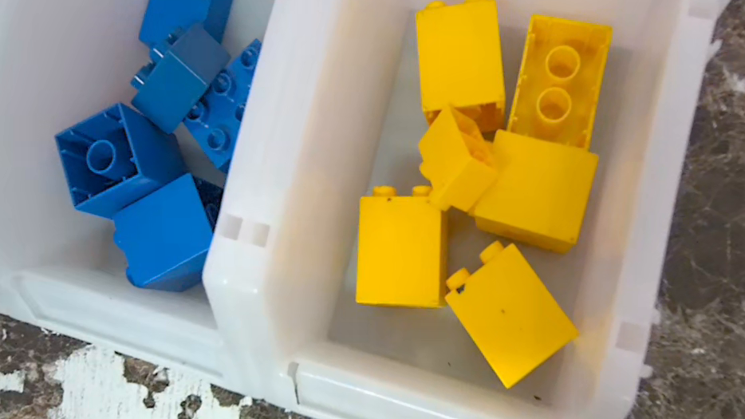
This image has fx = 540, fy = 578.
Pushing it away from the image centre, which direction does the yellow brick located at (519, 327) go: right or left?
right
If the gripper were directly over the small blue square brick located at (120, 157) but should be over the yellow brick located at (519, 327), which way should it shift to correct the error, left or right?
right
